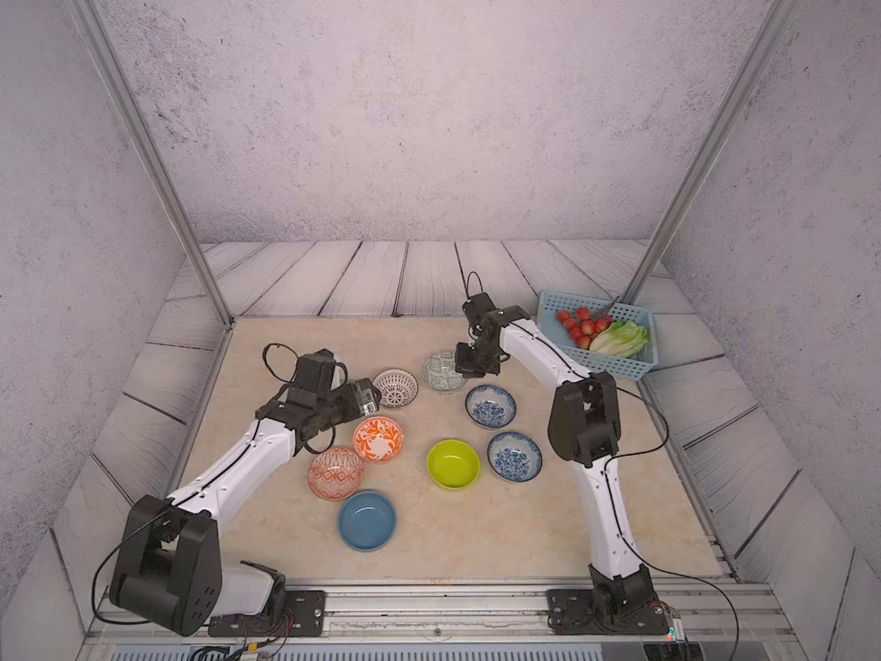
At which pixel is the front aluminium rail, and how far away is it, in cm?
(365, 610), 75.7 cm
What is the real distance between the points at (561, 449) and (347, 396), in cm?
37.6
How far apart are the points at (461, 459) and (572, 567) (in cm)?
29.1
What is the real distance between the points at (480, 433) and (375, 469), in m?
0.26
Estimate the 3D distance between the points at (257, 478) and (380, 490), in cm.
41.7
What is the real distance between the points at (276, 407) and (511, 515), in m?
0.54
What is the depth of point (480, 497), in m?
0.89
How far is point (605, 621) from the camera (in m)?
0.68
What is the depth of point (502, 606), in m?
0.76
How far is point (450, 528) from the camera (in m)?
0.85
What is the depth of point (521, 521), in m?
0.86
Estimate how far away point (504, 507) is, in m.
0.88
